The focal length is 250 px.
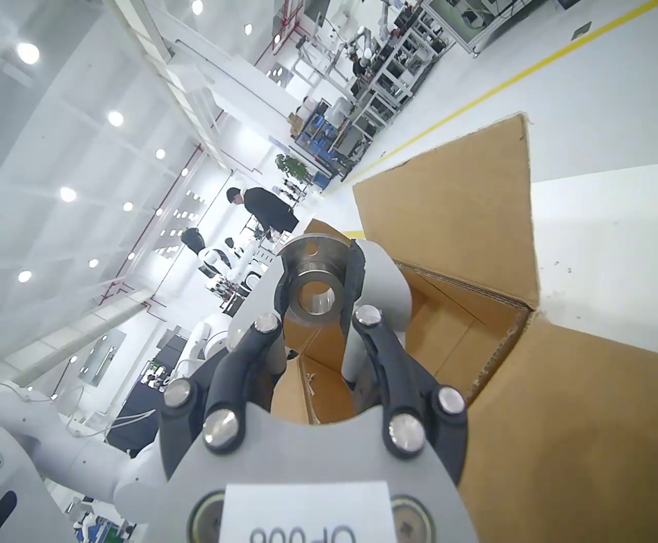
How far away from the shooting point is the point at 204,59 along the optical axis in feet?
15.86

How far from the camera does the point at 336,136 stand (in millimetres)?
5208

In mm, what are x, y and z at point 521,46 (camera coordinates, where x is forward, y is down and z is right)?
(1795, -1781, 1676)

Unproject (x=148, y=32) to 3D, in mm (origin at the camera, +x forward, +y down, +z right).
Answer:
(3549, -3609, -2656)

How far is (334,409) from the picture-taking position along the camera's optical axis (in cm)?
35.1

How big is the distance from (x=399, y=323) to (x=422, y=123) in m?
3.60

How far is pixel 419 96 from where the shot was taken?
378.7 cm

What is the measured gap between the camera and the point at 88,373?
233.38 inches

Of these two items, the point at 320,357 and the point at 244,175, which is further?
the point at 244,175

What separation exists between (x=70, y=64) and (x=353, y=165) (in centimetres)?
477.2

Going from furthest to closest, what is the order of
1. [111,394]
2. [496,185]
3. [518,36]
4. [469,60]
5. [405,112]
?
[111,394], [405,112], [469,60], [518,36], [496,185]

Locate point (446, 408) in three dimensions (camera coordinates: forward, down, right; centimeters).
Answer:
(6.4, 3.9, 3.4)

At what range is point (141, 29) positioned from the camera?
3461 millimetres

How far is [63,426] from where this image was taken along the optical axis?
14.97 inches

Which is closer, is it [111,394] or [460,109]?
[460,109]

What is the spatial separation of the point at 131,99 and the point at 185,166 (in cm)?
271.2

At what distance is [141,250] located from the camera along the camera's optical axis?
21.831 ft

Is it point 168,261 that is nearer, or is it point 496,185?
point 496,185

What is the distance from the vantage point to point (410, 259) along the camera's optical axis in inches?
11.84

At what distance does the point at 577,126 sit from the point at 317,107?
5.05m

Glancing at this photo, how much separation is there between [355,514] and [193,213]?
811.5cm

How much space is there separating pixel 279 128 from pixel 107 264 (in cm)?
532.8

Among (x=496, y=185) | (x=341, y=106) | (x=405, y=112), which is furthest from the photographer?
(x=341, y=106)
